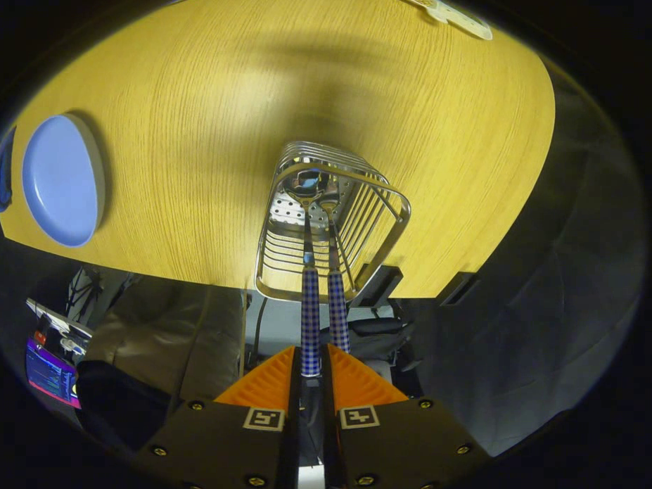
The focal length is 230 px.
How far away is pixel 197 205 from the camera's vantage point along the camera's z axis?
0.191 metres

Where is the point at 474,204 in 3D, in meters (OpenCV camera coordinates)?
(0.172, -0.056, 0.225)

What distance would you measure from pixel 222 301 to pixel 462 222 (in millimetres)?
508

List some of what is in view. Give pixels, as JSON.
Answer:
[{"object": "wire cutlery holder", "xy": [330, 219]}]

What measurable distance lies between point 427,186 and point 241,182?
0.172 m

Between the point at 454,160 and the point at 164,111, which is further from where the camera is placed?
the point at 454,160

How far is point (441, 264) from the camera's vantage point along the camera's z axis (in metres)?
0.291

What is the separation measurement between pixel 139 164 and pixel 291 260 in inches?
8.11

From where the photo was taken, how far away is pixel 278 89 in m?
0.130

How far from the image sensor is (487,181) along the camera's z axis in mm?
203

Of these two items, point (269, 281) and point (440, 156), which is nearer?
point (440, 156)

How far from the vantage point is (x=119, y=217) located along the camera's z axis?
0.618 ft

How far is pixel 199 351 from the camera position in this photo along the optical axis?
331 millimetres

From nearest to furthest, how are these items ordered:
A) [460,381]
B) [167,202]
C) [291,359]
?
1. [291,359]
2. [167,202]
3. [460,381]

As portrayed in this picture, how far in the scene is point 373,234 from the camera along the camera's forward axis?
0.798ft

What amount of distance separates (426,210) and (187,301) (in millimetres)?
496

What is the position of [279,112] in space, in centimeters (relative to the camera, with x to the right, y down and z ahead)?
(-3.3, -11.4, 14.4)

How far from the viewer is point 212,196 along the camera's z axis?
18.7 cm
